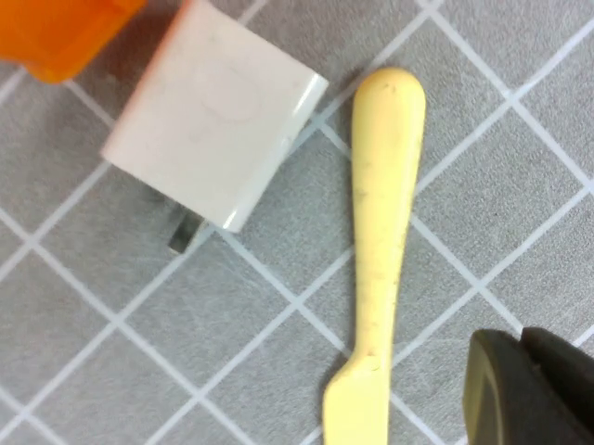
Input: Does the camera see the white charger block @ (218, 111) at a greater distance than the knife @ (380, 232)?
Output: no
